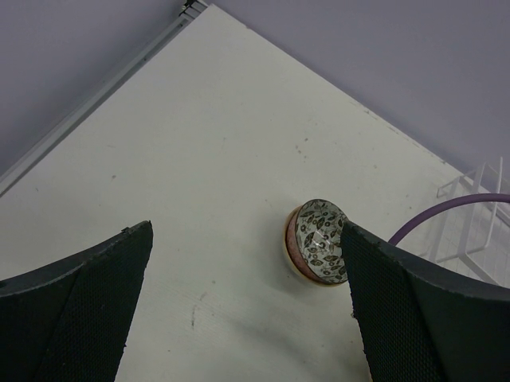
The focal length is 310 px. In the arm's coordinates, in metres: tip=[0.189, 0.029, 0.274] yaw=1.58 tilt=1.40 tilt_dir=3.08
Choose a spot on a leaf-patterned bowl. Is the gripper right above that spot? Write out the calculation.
Leaf-patterned bowl: pixel (314, 226)
Where the gripper would land: (162, 324)
Gap right in the image ≈ 0.197 m
Gap up in the image ≈ 0.146 m
Image right, in the arm's axes = (cos(yaw), sin(yaw)) = (cos(1.58), sin(1.58)) = (-0.009, 1.000)
Image up, in the arm's axes = (-sin(yaw), cos(yaw)) = (-1.000, -0.009)
Move = gap right × image right + gap up × image up = 0.197 × (-0.009, 1.000) + 0.146 × (-1.000, -0.009) = (-0.148, 0.196) m
New position = tip + move = (0.189, 0.029) + (-0.148, 0.196) = (0.041, 0.225) m
Length of the move = √((-0.148)² + 0.196²) = 0.246 m
Lined up (within 0.02 m)? 0.246 ≥ 0.02, so no
